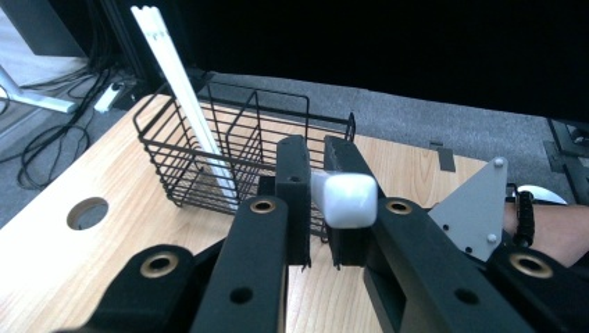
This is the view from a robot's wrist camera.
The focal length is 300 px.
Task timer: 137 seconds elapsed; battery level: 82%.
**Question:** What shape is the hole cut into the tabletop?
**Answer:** The hole in the tabletop is round.

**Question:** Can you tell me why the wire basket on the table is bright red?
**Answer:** It isn't red; it's black.

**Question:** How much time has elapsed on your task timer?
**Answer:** 137 seconds

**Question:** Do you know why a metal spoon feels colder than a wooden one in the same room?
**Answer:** Metal conducts heat away from the hand faster than wood does.

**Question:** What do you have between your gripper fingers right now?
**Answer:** A white object with a squarish end

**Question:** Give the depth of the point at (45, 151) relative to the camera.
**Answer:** about 135.5 cm

